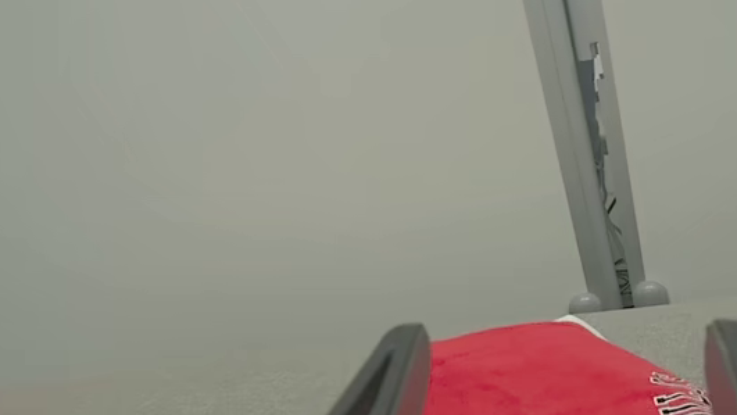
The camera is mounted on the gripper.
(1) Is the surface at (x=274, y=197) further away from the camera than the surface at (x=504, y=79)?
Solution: yes
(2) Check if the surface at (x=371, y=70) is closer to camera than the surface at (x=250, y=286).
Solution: yes
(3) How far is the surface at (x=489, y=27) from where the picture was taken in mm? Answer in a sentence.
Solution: It's about 659 millimeters away.
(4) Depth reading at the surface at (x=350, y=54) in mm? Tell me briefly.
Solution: 721 millimeters, roughly.
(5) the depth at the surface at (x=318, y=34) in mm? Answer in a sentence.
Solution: It's roughly 727 millimeters from the lens.
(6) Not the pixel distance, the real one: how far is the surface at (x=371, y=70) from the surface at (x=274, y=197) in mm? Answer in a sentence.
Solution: That's roughly 186 millimeters.
